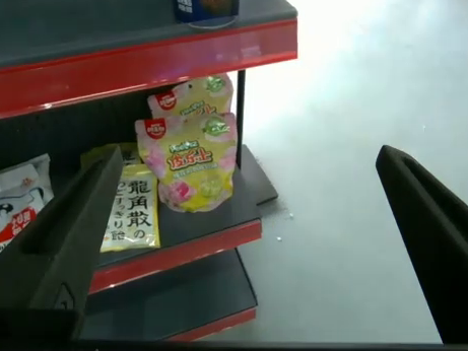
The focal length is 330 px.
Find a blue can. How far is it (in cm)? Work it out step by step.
Position in the image: (206, 4)
Opposite edges: (175, 7), (239, 7)
Size in pixels = 239 − 175 = 64 px
Physical size ≈ 6.0 cm
Distance = focal length × physical size ÷ size in pixels = 330 × 6.0 ÷ 64 = 30.9 cm
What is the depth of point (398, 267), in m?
1.13
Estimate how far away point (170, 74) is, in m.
0.32
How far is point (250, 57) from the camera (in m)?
0.34
